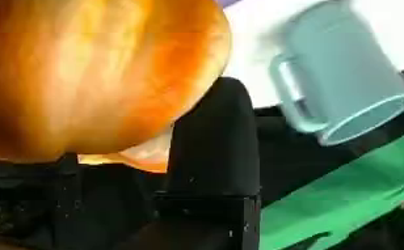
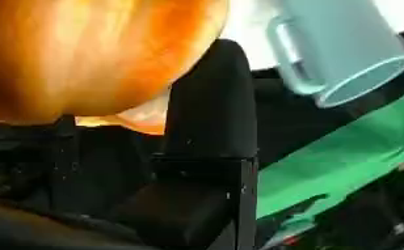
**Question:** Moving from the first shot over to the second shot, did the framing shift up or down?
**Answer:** Down

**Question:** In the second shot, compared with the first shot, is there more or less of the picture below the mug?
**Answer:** More

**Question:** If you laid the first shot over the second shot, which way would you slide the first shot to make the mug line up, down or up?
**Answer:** Up

